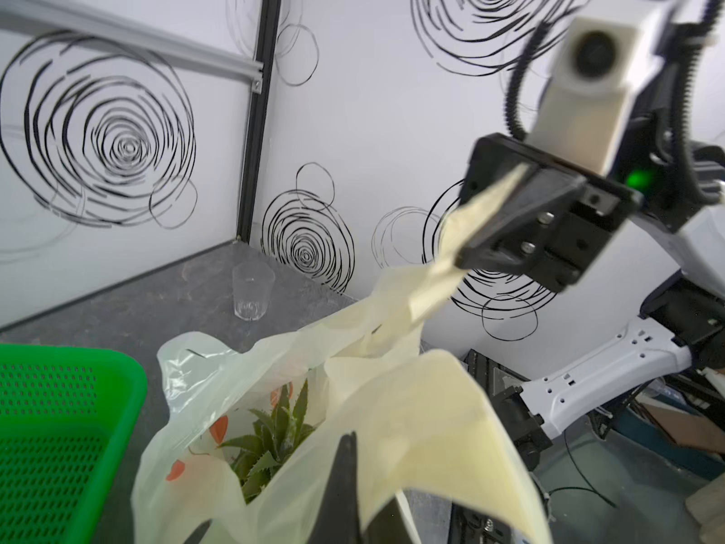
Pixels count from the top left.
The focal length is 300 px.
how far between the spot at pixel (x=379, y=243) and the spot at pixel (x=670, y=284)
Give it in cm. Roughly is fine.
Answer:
54 centimetres
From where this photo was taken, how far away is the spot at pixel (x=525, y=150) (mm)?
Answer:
201 millimetres
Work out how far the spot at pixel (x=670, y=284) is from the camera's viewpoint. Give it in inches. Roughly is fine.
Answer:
16 inches
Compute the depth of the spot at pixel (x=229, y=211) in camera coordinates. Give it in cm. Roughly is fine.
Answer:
86 centimetres
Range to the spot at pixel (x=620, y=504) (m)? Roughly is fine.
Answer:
0.55 metres
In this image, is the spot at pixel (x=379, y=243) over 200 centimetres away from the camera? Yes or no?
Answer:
no
